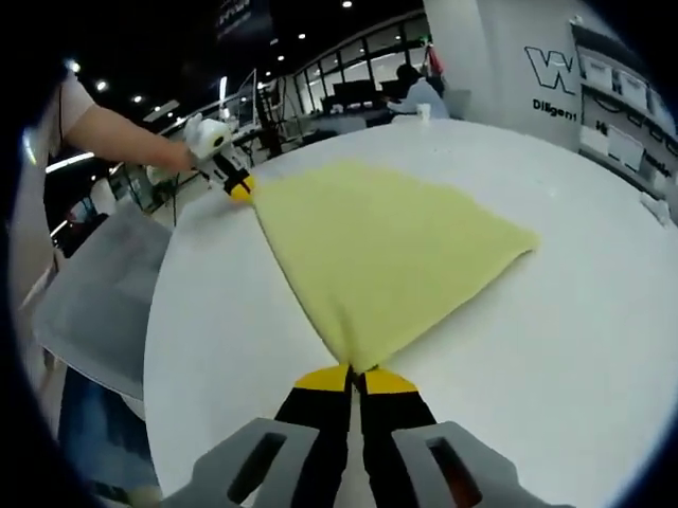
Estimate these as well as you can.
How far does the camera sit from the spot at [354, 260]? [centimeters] 19.1 cm.
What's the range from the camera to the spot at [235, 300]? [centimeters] 19.2 cm.
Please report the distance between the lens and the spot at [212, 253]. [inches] 10.7 in.
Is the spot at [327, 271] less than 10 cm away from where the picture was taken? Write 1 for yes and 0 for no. 0
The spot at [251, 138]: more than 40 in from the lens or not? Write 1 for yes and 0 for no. 0
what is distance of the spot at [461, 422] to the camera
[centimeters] 8.7 cm.
